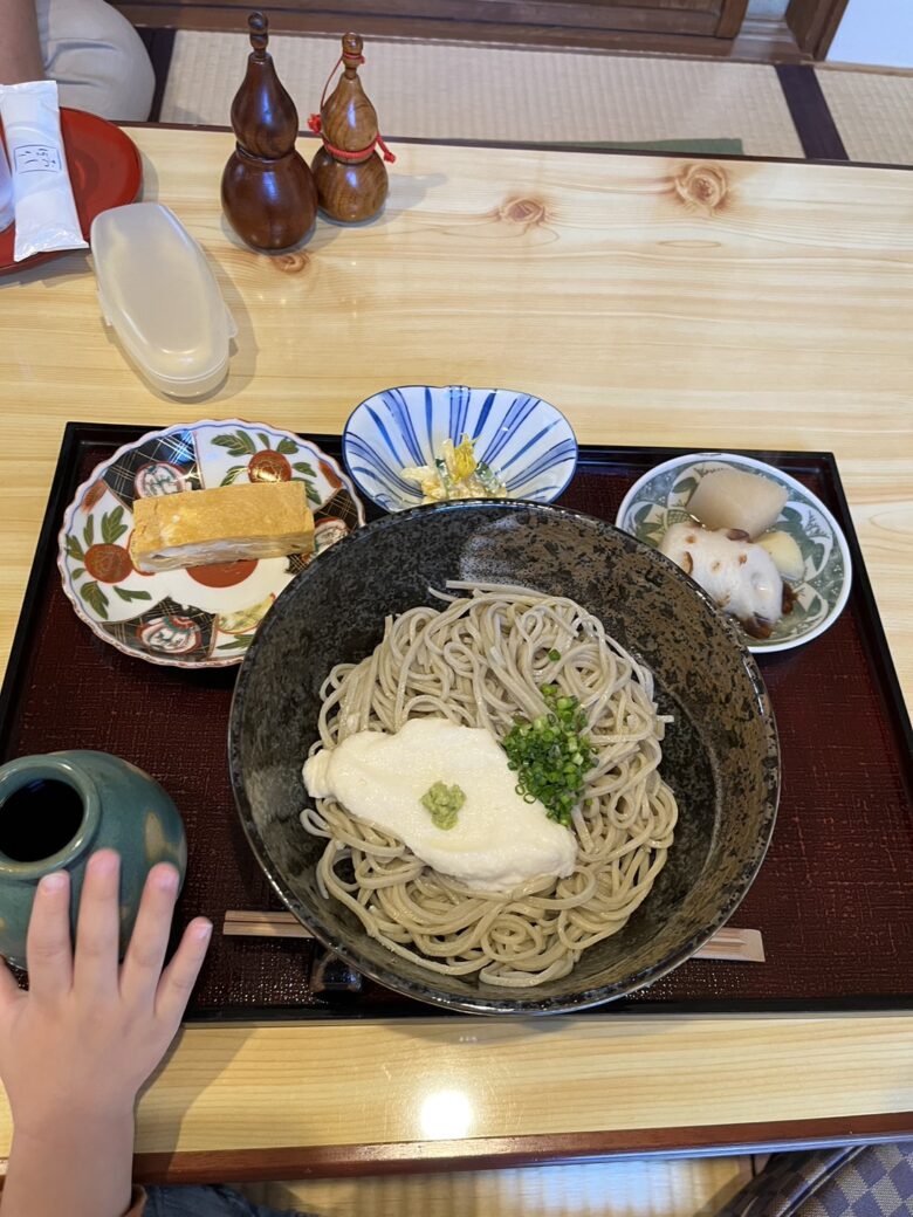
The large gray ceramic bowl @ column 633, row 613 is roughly 22.4 cm across.
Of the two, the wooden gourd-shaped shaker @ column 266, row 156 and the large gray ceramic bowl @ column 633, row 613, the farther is the wooden gourd-shaped shaker.
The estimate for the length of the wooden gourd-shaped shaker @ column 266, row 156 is 12.5 cm.
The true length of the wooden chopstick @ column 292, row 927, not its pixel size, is 22.3 cm.
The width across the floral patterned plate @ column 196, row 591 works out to 13.9 cm.
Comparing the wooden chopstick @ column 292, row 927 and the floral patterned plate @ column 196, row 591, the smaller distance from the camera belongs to the wooden chopstick.
